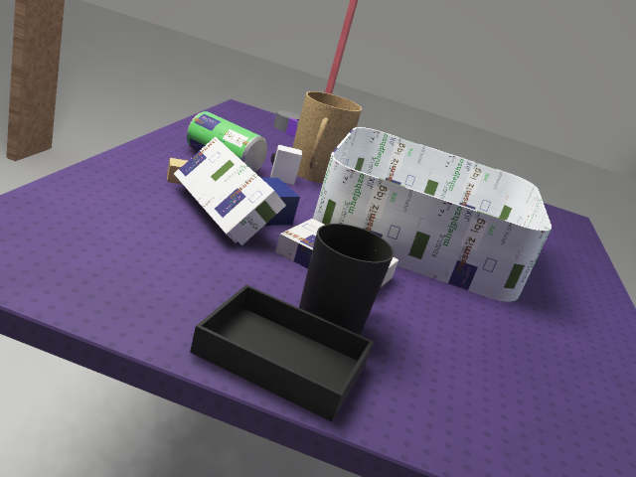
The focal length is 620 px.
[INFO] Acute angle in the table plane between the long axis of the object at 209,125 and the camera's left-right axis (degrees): 32 deg
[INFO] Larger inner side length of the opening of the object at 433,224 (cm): 30.2 cm
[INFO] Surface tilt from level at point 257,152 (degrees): 90 deg
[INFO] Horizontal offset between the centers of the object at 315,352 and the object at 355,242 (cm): 9.9 cm
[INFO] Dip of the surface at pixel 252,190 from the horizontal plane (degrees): 48 deg
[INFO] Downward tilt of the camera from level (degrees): 24 deg
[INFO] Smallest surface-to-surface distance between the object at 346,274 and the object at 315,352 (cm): 1.2 cm
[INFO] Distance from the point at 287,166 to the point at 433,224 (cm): 29.3 cm
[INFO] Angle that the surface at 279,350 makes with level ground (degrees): 0 deg
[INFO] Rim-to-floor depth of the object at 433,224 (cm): 10.6 cm
